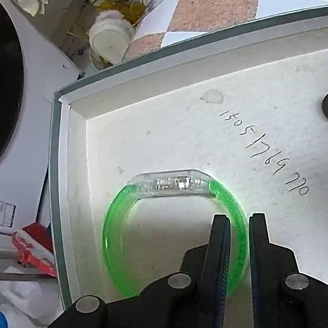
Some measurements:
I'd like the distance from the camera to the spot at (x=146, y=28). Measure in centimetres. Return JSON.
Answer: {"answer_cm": 21.7}
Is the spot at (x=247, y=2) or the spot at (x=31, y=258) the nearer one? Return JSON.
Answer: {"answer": "spot at (x=247, y=2)"}
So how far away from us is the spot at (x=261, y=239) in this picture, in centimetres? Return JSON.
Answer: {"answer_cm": 9.5}
